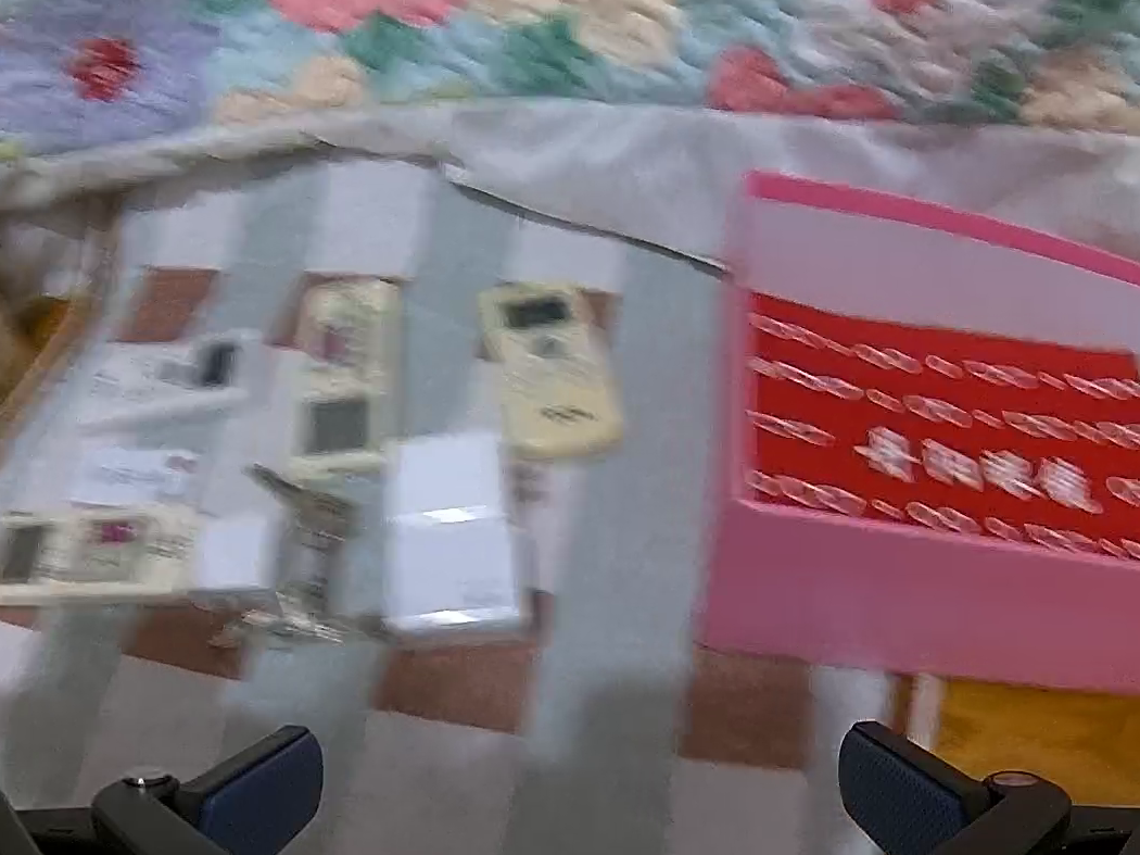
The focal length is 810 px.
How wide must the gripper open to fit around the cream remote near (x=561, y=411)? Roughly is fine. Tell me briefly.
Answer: The cream remote near (x=561, y=411) is roughly 6 centimeters across.
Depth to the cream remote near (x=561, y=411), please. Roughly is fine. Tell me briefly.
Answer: The cream remote near (x=561, y=411) lies at roughly 40 centimeters from the camera.
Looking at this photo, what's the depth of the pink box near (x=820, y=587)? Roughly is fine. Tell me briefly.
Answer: The camera sees the pink box near (x=820, y=587) at a depth of 29 centimeters.
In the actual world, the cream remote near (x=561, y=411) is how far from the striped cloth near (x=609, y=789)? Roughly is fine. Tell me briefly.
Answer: Straight-line distance, the cream remote near (x=561, y=411) to the striped cloth near (x=609, y=789): 19 centimeters.
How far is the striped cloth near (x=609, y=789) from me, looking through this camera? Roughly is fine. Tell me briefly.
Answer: Along the camera's viewing axis, the striped cloth near (x=609, y=789) is 32 centimeters out.
